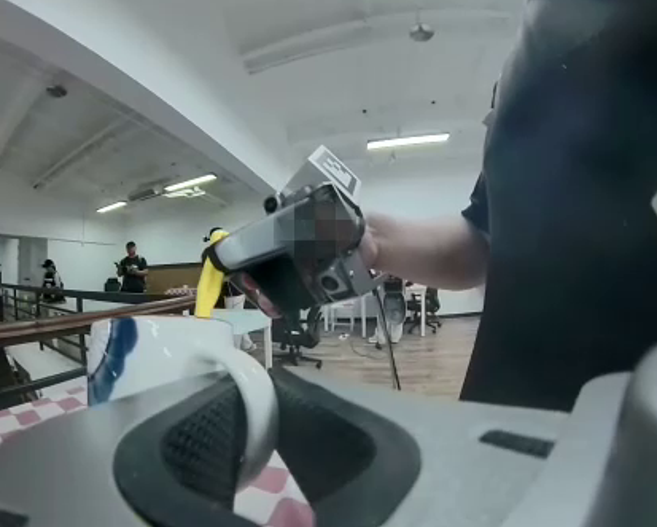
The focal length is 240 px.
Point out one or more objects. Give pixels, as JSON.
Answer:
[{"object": "cup", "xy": [169, 347]}]

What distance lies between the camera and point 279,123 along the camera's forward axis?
2.631 meters

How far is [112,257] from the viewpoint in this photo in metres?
3.875

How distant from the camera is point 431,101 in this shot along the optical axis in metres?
2.599

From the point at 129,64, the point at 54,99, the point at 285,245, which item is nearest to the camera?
the point at 285,245

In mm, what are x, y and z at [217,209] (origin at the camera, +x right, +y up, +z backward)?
(-2055, 1036, -4080)

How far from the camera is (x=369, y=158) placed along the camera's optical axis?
12.359 ft

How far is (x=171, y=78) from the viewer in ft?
2.921

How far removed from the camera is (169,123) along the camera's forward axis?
3.374 ft

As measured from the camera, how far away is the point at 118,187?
11.100 feet

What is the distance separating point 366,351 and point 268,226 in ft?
9.907

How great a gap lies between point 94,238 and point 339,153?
5200 millimetres

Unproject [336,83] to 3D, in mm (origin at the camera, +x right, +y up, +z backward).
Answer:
(187, 1894, -2231)

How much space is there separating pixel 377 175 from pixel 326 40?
2.458 m

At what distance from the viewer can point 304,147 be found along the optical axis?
323.2cm

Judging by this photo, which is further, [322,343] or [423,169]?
[423,169]

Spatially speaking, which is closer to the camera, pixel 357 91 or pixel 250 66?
pixel 250 66

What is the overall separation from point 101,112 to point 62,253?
10.475ft
